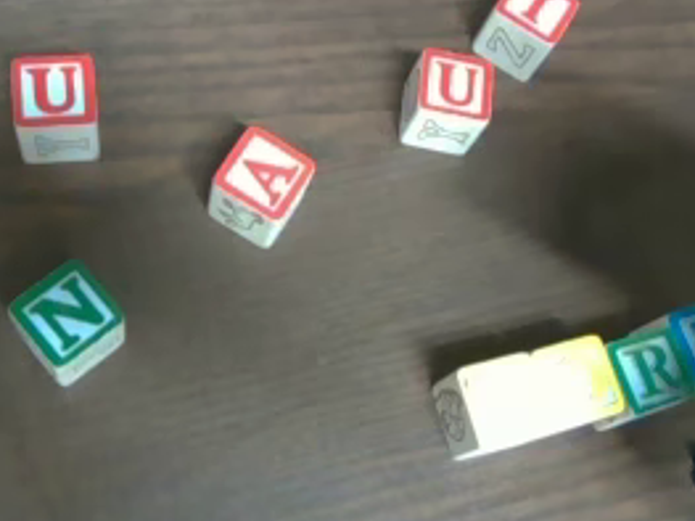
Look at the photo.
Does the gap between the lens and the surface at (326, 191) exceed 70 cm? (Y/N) N
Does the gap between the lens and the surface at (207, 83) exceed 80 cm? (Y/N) N
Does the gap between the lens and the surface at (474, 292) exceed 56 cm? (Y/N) N
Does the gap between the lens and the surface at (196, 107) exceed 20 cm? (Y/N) Y
